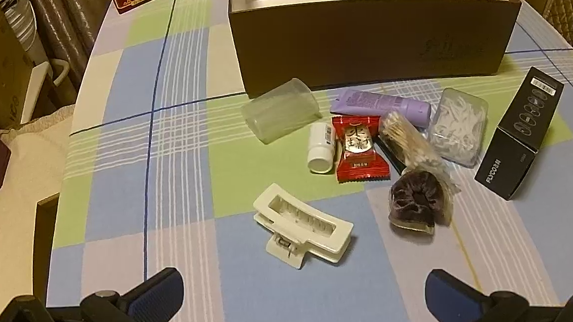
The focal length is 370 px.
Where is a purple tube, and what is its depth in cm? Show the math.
Position in the image: (379, 106)
Opposite edges: (338, 98), (430, 117)
Span in pixels = sqrt((430 - 338)**2 + (117 - 98)**2) = 94 px
Real span ~ 9.8 cm
Depth = focal length * real span / span in pixels = 370 * 9.8 / 94 = 38.6 cm
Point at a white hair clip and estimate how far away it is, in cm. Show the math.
Position in the image: (303, 230)
Opposite edges: (282, 260), (310, 206)
Span in pixels = sqrt((310 - 282)**2 + (260 - 206)**2) = 61 px
Real span ~ 4.9 cm
Depth = focal length * real span / span in pixels = 370 * 4.9 / 61 = 29.7 cm
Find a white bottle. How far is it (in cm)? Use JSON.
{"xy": [322, 149], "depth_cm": 33.3}
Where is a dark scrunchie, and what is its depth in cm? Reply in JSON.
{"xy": [415, 203], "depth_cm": 29.7}
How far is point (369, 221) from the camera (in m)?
0.313
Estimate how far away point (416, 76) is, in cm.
40.3
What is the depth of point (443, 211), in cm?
30.4
